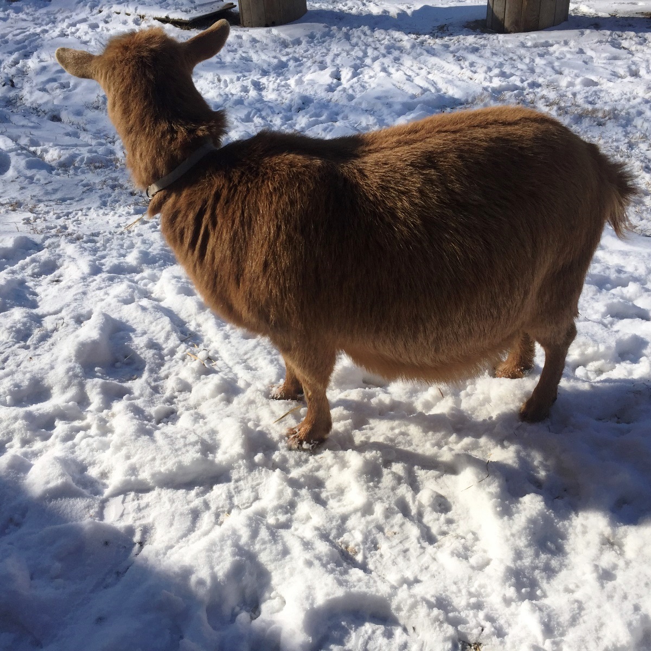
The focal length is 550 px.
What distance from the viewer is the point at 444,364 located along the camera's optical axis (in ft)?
8.59

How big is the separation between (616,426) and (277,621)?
76.0 inches

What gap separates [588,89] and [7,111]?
692cm

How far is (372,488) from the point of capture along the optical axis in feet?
8.29

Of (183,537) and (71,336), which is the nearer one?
(183,537)

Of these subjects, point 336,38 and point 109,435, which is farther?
point 336,38

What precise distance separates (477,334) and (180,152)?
157 centimetres

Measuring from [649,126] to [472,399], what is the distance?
434cm

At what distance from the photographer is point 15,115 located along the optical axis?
6473 mm

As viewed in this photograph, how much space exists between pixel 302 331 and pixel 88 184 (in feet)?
12.5

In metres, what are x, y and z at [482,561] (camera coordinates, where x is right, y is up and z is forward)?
(0.63, -0.95, 2.20)

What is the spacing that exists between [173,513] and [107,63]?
2.05 m

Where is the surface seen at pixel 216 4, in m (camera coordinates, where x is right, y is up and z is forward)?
(-1.84, 5.40, 9.17)

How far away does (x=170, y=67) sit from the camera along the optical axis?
2498mm

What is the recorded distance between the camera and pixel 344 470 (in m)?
2.62

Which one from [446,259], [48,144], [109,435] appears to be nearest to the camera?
[446,259]

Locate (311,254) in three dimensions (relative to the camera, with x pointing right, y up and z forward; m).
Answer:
(-0.06, 0.30, 2.28)

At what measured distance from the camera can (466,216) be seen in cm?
228

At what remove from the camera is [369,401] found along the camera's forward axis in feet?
10.2

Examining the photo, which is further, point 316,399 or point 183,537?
point 316,399

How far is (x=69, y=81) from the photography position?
287 inches

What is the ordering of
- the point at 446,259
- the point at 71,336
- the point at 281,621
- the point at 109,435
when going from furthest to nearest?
1. the point at 71,336
2. the point at 109,435
3. the point at 446,259
4. the point at 281,621

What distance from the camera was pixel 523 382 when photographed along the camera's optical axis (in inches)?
126
